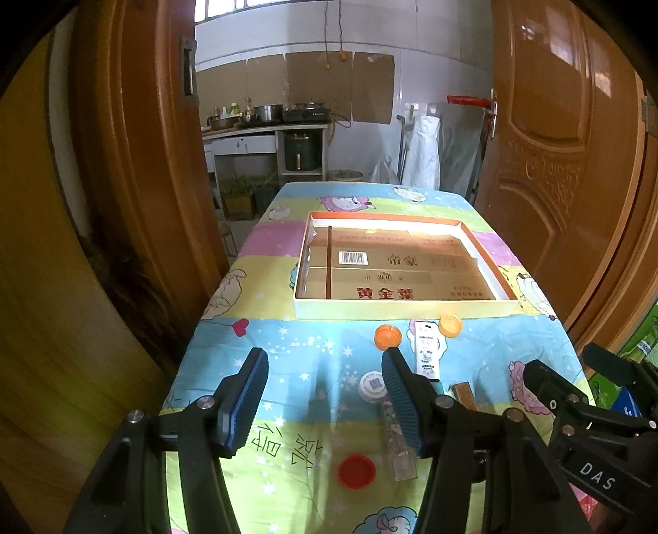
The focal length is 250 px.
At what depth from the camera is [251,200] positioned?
5.899 ft

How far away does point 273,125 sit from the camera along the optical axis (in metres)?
1.426

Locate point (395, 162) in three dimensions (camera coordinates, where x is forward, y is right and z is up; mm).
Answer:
(1907, 583, 1057)

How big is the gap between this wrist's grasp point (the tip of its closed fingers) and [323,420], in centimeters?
11.1

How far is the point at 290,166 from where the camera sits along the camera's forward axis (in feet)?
5.540

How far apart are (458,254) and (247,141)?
1623 mm

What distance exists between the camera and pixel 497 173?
828 mm

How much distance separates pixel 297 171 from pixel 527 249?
1543 millimetres

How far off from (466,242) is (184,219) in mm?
456

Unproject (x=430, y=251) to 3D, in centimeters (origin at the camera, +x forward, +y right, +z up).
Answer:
(40.0, 17.6, 6.0)

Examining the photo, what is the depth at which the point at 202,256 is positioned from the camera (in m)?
0.298

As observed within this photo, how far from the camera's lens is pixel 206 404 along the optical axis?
7.2 centimetres

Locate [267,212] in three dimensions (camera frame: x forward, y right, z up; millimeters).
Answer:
(533, -130, 164)

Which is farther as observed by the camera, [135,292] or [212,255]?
[212,255]

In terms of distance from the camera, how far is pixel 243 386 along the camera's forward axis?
85 millimetres

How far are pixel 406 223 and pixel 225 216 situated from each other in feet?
5.905

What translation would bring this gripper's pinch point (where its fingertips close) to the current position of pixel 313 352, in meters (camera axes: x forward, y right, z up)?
(0.129, -0.013, -0.034)

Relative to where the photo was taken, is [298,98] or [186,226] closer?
[186,226]

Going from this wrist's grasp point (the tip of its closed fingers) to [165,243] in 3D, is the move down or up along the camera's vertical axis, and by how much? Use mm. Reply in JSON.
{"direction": "up", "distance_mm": 82}

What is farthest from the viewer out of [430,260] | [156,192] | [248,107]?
[248,107]

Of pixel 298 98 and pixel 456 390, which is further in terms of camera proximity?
pixel 298 98

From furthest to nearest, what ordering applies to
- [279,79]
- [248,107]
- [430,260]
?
[248,107]
[279,79]
[430,260]

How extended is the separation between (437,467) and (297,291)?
0.850 feet

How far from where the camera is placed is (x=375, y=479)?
0.160 metres

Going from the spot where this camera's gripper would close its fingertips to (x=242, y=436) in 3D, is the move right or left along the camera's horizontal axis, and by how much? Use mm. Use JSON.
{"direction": "left", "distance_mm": 29}

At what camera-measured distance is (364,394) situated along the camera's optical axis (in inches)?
8.46

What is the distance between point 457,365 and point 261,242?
355mm
